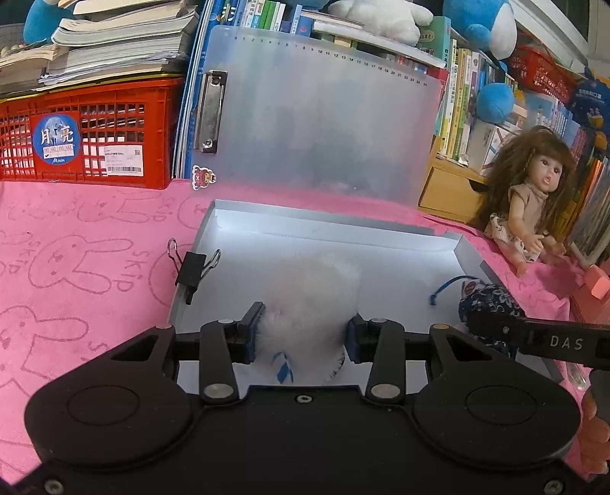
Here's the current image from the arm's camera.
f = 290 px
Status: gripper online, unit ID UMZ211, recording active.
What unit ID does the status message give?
The unit ID is UMZ211.

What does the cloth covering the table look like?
It is a pink cloth with outlined bunny drawings on it.

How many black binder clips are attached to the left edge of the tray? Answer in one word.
One

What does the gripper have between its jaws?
It has a fluffy white object between its jaws.

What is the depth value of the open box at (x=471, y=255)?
Its depth is about 30.8 centimetres.

